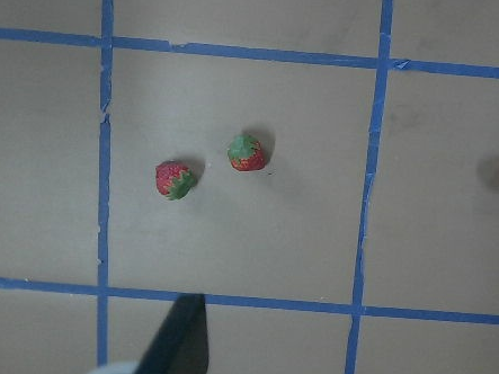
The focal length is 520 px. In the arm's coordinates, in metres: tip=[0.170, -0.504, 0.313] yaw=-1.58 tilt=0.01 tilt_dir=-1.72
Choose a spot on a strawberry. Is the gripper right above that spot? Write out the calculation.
Strawberry: pixel (244, 150)
Going straight down, the gripper lands at: (335, 142)
Error right in the picture ≈ -0.077 m
Error up in the picture ≈ -0.001 m
Picture right, in the arm's axes = (cos(yaw), sin(yaw)) = (cos(-1.58), sin(-1.58)) = (-0.009, -1.000)
Picture up, in the arm's axes = (-sin(yaw), cos(yaw)) = (1.000, -0.009)
Move = error right · picture right + error up · picture up = -0.077 · (-0.009, -1.000) + (-0.001) · (1.000, -0.009) = (0.000, 0.077) m
New position = tip + move = (0.170, -0.504) + (0.000, 0.077) = (0.170, -0.427) m
Length of the move = √(0.000² + 0.077²) = 0.077 m
Lined up (within 0.02 m)? 0.077 ≥ 0.02, so no
